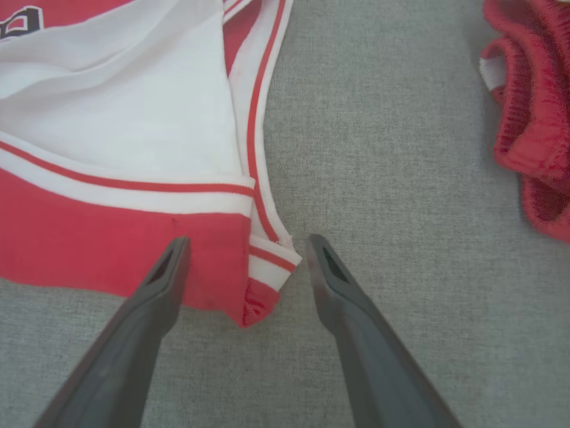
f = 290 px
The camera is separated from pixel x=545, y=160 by 12.6cm.
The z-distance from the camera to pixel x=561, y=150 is 12.4cm.
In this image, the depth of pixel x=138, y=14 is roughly 15.3cm.
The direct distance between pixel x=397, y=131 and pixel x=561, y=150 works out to 6.4cm.
